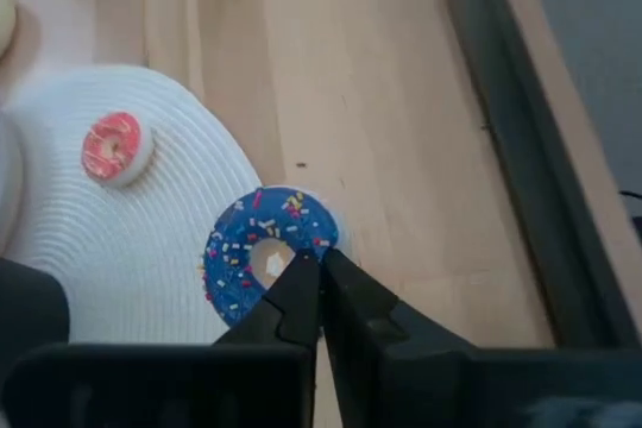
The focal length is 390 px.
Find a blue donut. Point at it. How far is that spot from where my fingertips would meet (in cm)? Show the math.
Where the fingertips would meet: at (317, 278), depth ≈ 10.9 cm
Blue donut: at (276, 213), depth ≈ 11.6 cm
Forward = object depth - fingertip depth = 11.6 - 10.9 = 0.7 cm
Right of the fingertips ≈ -1.2 cm
Down from the fingertips ≈ -1.8 cm
Straight-line distance = √(forward² + right² + down²) = √(0.7² + (-1.2)² + (-1.8)²) = 2.3 cm
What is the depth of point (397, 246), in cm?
18.1
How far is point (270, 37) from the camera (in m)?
0.24
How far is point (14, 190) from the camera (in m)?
0.27
